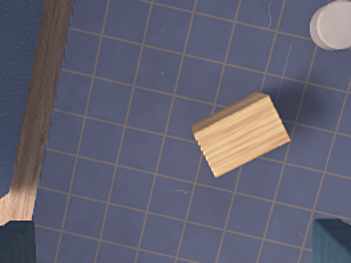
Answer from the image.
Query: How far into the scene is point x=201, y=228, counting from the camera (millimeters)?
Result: 357 mm
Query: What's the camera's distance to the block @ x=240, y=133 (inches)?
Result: 11.7 in
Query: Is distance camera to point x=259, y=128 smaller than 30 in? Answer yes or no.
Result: yes
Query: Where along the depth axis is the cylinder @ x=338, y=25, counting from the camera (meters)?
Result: 0.316 m
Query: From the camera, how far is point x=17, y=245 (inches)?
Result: 4.8 in
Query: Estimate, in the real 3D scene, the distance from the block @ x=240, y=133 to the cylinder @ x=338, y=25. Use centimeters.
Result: 10.5 cm
